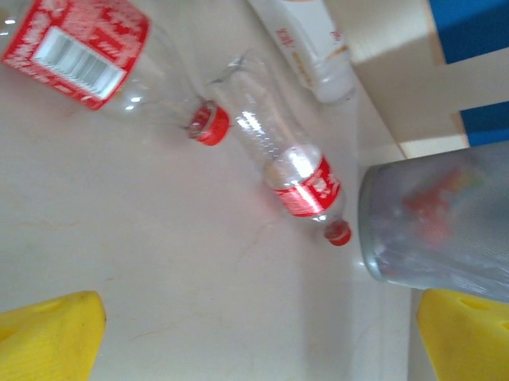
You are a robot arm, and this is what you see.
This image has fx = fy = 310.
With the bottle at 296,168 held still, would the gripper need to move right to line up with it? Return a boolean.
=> True
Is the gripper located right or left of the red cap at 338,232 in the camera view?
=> left
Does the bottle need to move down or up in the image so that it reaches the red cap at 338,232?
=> down
